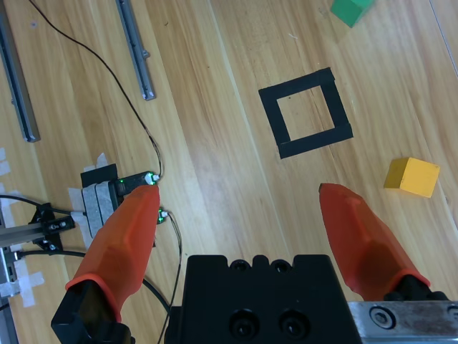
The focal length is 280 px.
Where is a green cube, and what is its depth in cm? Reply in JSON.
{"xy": [350, 11], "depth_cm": 36.1}
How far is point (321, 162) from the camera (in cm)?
38.2
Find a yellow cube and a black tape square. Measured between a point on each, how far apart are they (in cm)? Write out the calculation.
Yellow cube: at (411, 177), depth ≈ 33.3 cm
Black tape square: at (305, 112), depth ≈ 38.6 cm
Offset across the image ≈ 14.4 cm
Depth offset = 38.6 - 33.3 = 5.3 cm
Total distance = √(offset across the image² + depth offset²) = √(14.4² + 5.3²) = 15.3 cm
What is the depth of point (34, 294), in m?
0.410
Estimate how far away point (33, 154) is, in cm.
41.8
